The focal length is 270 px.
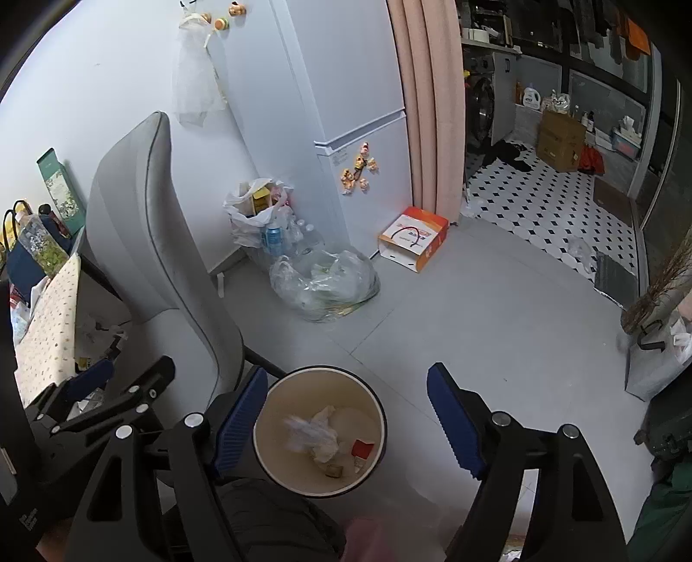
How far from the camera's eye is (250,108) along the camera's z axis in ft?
2.430

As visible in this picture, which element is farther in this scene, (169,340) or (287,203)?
(287,203)

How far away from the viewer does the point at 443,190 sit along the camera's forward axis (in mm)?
1022

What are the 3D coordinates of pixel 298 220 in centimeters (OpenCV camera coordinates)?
(-20.8, -33.9, 113.8)

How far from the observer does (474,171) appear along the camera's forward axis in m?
1.474

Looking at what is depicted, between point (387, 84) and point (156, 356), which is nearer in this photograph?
point (156, 356)

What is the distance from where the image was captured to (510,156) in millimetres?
1569

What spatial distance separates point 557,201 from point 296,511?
1926 mm

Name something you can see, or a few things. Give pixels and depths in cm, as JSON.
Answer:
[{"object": "grey chair", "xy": [148, 225], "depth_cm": 28.1}, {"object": "red scrap", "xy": [361, 448], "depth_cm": 55.8}, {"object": "round cream trash bin", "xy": [264, 449], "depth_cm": 41.7}, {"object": "fridge", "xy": [346, 108], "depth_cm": 65.5}, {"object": "orange paper bag", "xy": [413, 235], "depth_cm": 106.4}]

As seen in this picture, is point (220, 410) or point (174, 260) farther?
point (174, 260)

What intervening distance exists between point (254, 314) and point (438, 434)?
0.871 metres

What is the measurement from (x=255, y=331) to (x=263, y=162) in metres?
0.718

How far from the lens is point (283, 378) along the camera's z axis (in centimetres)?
47.5

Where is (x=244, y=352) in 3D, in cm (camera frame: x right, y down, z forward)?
(-23.8, 13.3, 58.3)

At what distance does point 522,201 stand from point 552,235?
31.2 cm

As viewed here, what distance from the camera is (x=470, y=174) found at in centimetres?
144.2

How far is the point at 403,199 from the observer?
1.119 meters

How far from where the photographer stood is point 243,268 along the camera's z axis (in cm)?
130.5
